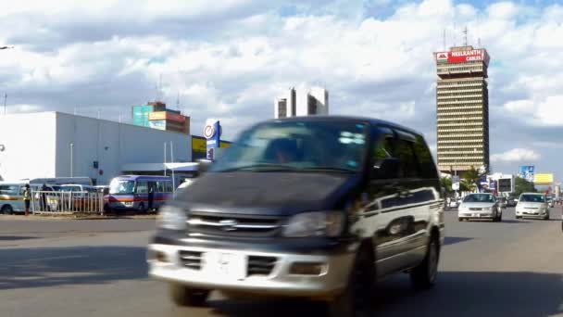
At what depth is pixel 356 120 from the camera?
24.1 ft

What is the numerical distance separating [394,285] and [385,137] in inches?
105

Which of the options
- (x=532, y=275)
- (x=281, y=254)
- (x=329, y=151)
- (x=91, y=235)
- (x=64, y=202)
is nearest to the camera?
(x=281, y=254)

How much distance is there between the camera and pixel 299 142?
22.8 ft

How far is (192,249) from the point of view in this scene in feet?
19.2

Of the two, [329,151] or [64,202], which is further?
[64,202]

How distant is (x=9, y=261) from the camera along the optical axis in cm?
1186

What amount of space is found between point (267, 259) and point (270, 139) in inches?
70.5

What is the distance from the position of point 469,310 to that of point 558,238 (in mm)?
13676

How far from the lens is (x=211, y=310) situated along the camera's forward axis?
6.92 meters

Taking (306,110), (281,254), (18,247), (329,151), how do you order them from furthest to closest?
(306,110)
(18,247)
(329,151)
(281,254)

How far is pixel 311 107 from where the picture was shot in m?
27.2

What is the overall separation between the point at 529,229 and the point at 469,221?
7012mm

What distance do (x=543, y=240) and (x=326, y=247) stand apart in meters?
14.9

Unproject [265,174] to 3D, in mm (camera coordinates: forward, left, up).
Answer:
(6465, 150, -150)

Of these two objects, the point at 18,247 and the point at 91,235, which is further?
the point at 91,235

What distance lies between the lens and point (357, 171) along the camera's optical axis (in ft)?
21.4

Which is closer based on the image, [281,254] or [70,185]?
[281,254]

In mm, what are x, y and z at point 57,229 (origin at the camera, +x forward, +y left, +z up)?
(23266, 7434, -2355)

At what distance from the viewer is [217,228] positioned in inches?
230

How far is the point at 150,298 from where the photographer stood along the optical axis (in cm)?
788

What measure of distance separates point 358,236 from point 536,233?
59.8ft

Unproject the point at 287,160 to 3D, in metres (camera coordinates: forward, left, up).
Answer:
(6.76, -0.06, -0.02)
